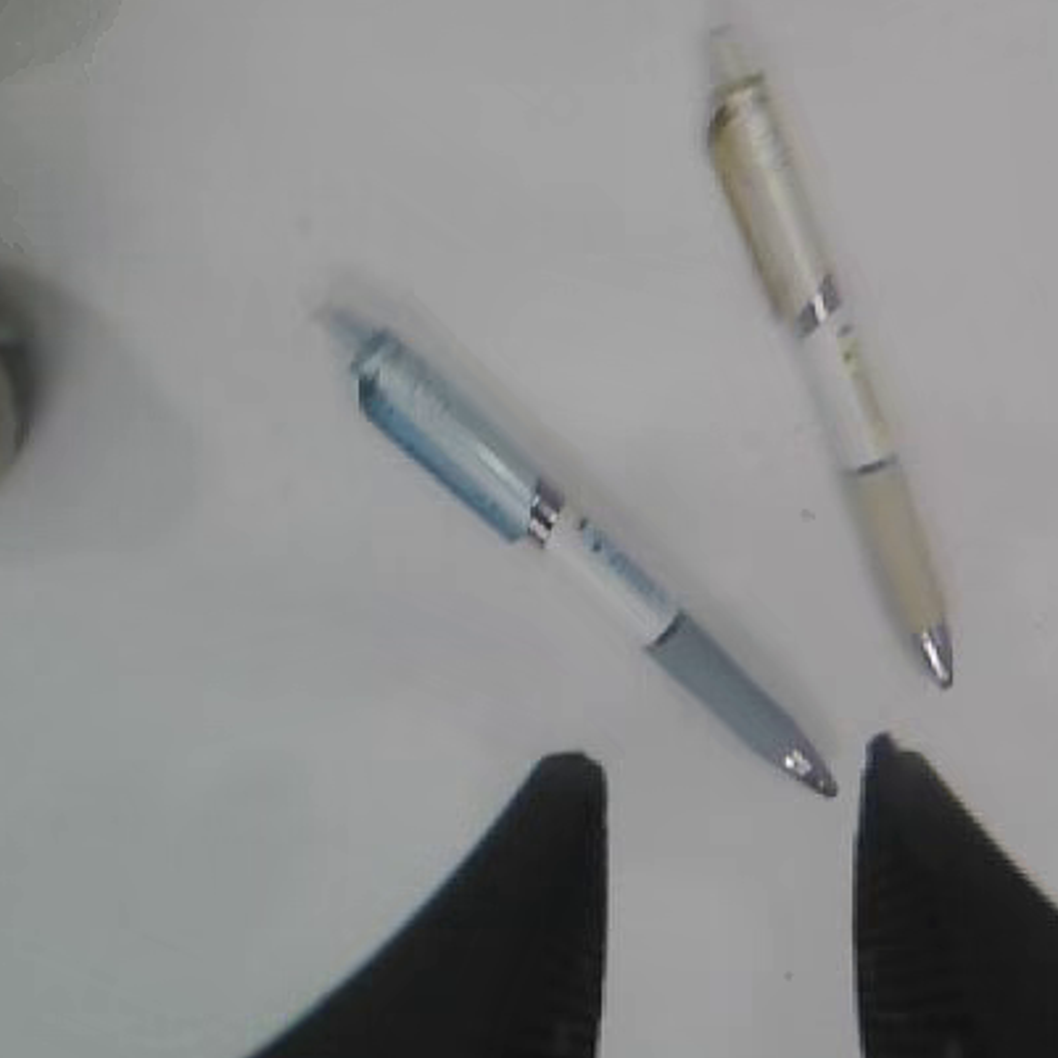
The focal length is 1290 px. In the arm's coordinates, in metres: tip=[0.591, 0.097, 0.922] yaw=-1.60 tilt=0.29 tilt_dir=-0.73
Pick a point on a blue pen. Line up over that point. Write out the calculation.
Blue pen: pixel (579, 552)
Where the gripper would land: (586, 548)
Gap right in the image ≈ -0.001 m
Gap up in the image ≈ -0.001 m
Image right, in the arm's axes = (cos(yaw), sin(yaw)) = (cos(-1.60), sin(-1.60)) = (-0.029, -1.000)
Image up, in the arm's axes = (-sin(yaw), cos(yaw)) = (1.000, -0.029)
Move = gap right × image right + gap up × image up = -0.001 × (-0.029, -1.000) + (-0.001) × (1.000, -0.029) = (-0.001, 0.001) m
Goal = tip + move = (0.591, 0.097) + (-0.001, 0.001) = (0.590, 0.098) m
Distance to move = √((-0.001)² + 0.001²) = 0.001 m
Lined up to begin with (within 0.02 m)? 0.001 < 0.02, so yes
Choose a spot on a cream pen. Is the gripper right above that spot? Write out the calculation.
Cream pen: pixel (824, 354)
Where the gripper would land: (586, 548)
Gap right in the image ≈ 0.050 m
Gap up in the image ≈ 0.040 m
Image right, in the arm's axes = (cos(yaw), sin(yaw)) = (cos(-1.60), sin(-1.60)) = (-0.029, -1.000)
Image up, in the arm's axes = (-sin(yaw), cos(yaw)) = (1.000, -0.029)
Move = gap right × image right + gap up × image up = 0.050 × (-0.029, -1.000) + 0.040 × (1.000, -0.029) = (0.039, -0.051) m
Goal = tip + move = (0.591, 0.097) + (0.039, -0.051) = (0.630, 0.046) m
Distance to move = √(0.039² + (-0.051)²) = 0.064 m
Lined up (within 0.02 m)? 0.064 ≥ 0.02, so no
